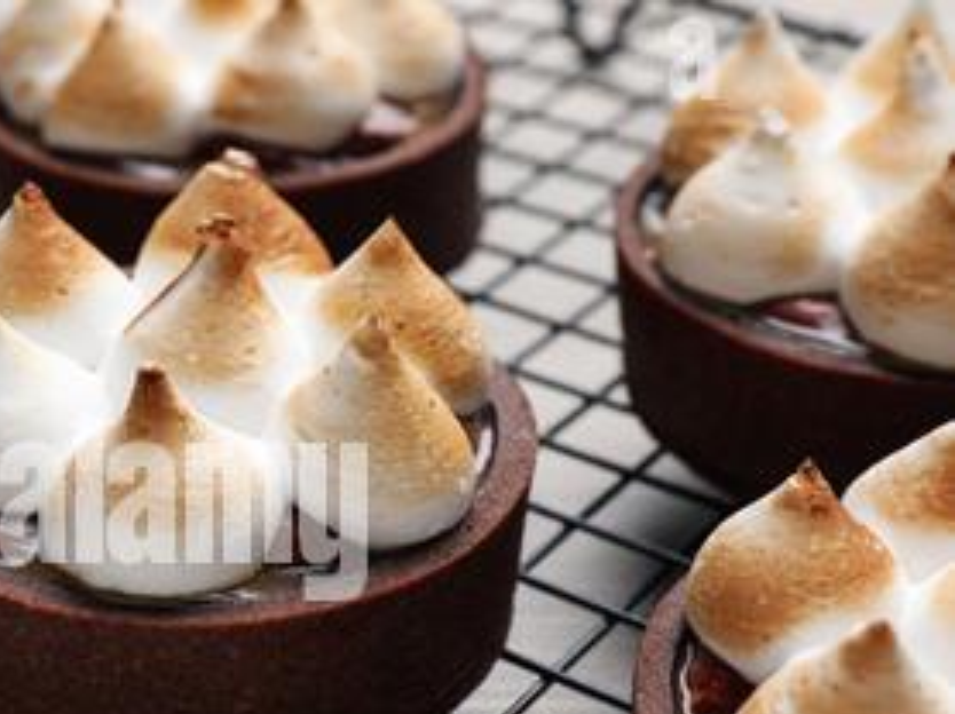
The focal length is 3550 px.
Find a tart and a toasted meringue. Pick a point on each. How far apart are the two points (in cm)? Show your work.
Tart: pixel (194, 496), depth ~ 44.1 cm
Toasted meringue: pixel (163, 502), depth ~ 44.1 cm
Gap across the image ~ 0.4 cm
Depth gap = 44.1 - 44.1 = 0.0 cm
Total distance = sqrt(gap across the image**2 + depth gap**2) = sqrt(0.4**2 + 0.0**2) = 0.4 cm
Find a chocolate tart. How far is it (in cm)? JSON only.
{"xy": [200, 650], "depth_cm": 44.4}
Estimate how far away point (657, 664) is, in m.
0.43
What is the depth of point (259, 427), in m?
0.46
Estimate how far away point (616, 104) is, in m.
0.66
